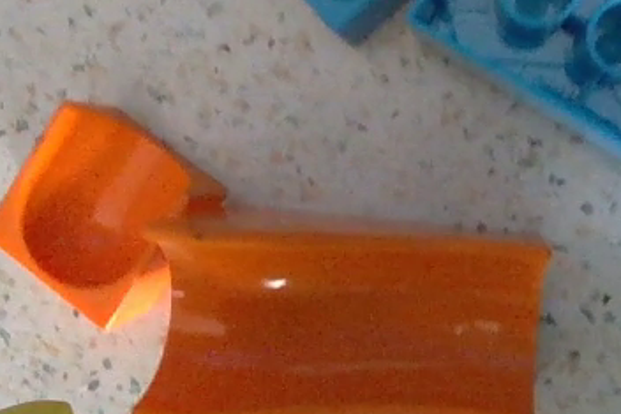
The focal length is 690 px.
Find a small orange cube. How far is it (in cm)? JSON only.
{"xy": [92, 212], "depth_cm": 13.4}
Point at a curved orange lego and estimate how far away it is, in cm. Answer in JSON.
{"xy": [337, 323], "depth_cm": 11.7}
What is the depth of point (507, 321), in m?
0.12
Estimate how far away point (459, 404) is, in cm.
11.8
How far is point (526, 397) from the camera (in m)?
0.12
